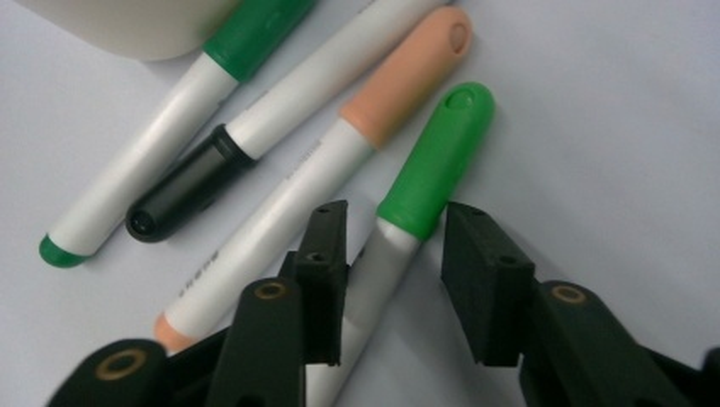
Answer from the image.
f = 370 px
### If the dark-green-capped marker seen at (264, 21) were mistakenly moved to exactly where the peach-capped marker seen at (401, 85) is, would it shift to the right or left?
right

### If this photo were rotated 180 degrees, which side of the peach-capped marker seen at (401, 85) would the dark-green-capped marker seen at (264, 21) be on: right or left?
right

